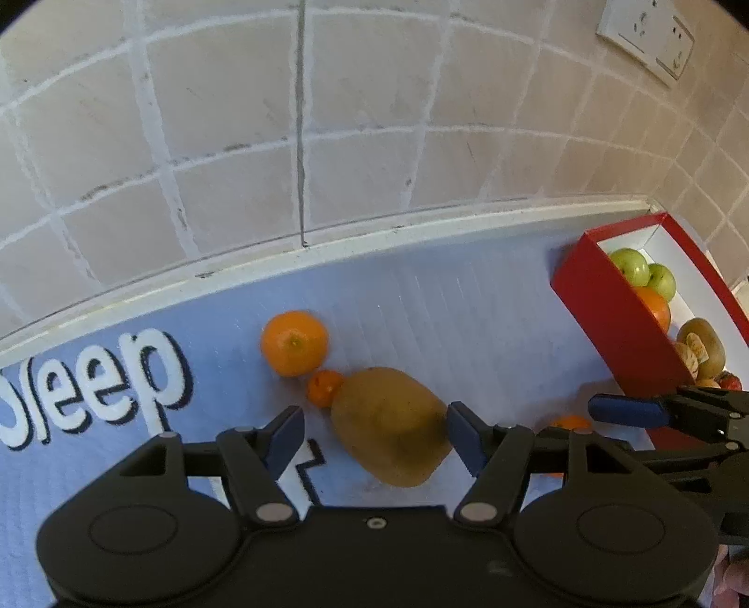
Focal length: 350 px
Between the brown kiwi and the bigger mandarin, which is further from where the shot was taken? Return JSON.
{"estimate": "bigger mandarin"}

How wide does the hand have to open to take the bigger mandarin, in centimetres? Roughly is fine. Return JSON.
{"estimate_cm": 4}

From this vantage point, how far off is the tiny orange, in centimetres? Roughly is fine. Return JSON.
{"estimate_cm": 19}

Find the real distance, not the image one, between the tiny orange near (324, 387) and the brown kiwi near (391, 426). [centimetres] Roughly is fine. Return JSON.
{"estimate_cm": 7}

